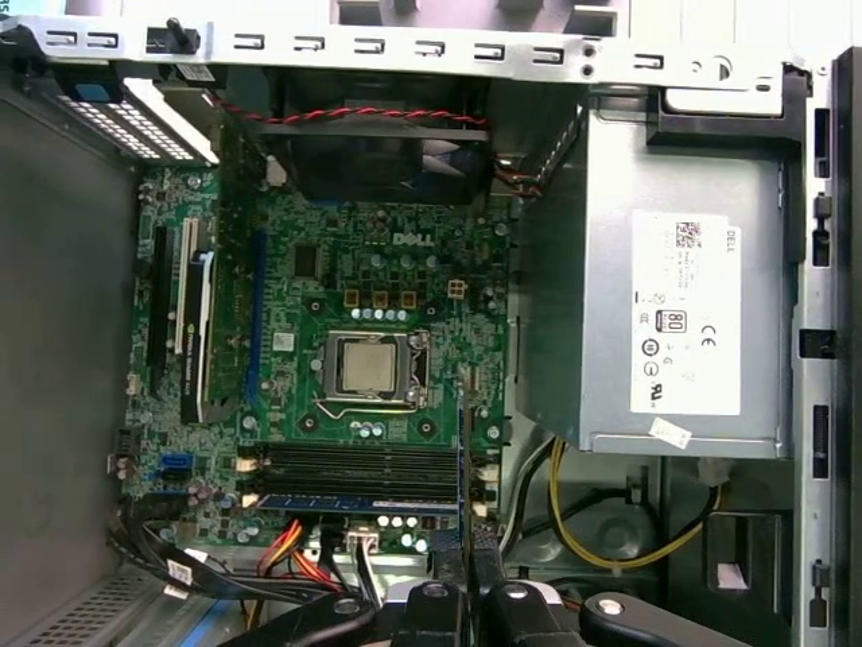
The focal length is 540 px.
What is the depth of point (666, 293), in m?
0.21
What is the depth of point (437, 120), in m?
0.21
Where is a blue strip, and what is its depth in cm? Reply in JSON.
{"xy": [208, 623], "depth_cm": 27.9}
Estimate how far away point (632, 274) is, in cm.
20.7
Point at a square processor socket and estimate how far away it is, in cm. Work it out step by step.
Position in the image: (369, 367)
Endpoints: (323, 370), (427, 370)
Apparent size = 427 − 323 = 104 px
Actual size ≈ 6.6 cm
Distance = focal length × actual size / apparent size = 540 × 6.6 / 104 = 34.3 cm
